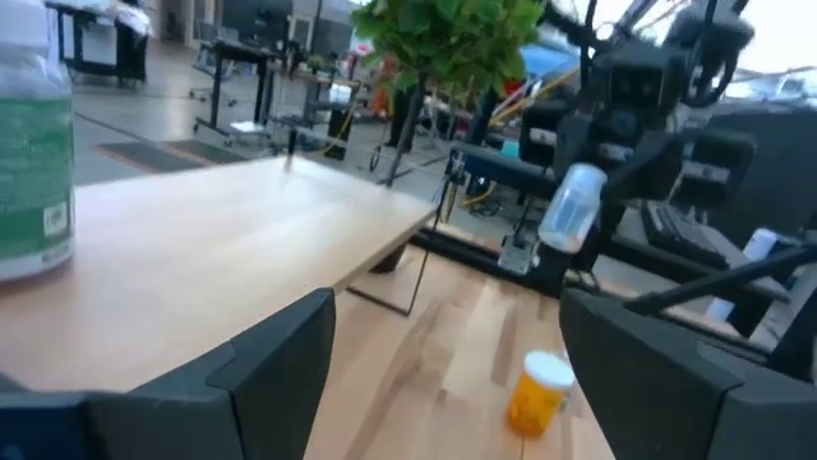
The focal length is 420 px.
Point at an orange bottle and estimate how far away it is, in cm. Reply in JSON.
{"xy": [549, 377], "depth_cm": 35.5}
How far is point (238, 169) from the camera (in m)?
0.405
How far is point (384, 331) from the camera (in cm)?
47.0
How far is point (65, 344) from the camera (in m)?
0.152
